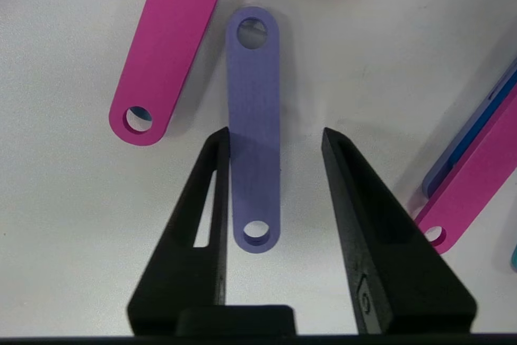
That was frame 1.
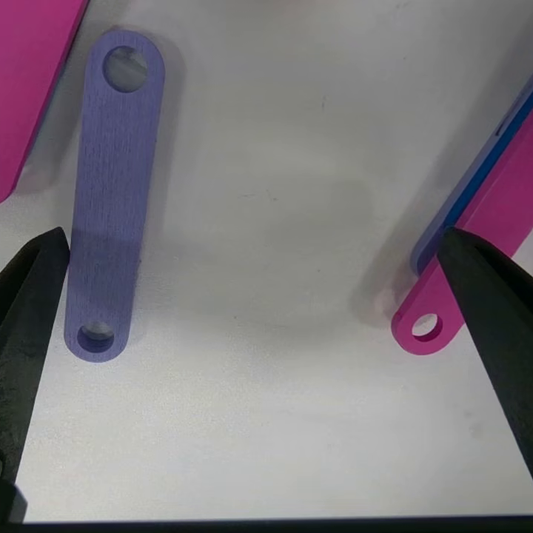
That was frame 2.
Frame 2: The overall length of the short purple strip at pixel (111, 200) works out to 87 mm.
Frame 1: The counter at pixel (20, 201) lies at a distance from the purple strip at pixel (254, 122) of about 98 mm.
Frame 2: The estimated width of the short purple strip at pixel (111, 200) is 18 mm.
